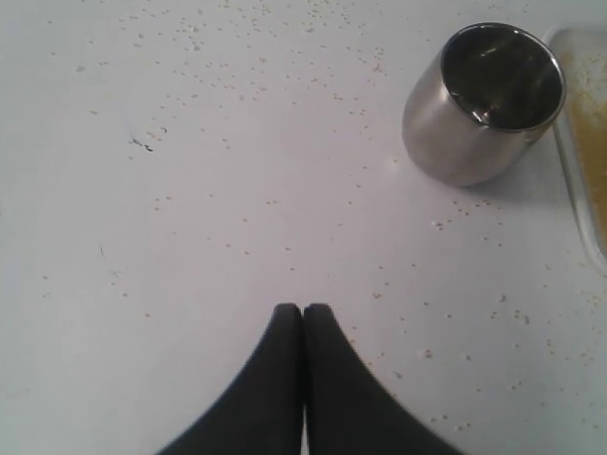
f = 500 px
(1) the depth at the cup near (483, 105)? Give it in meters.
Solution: The cup near (483, 105) sits about 0.301 m away.
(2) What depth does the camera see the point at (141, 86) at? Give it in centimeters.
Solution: I'd say 31.1 cm.
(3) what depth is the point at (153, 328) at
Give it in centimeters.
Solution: I'd say 26.2 cm.
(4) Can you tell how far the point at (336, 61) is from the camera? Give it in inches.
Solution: 13.2 in or so.
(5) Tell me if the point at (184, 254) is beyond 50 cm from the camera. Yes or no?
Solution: no
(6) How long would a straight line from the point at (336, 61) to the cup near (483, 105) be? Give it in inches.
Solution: Just about 3.9 in.
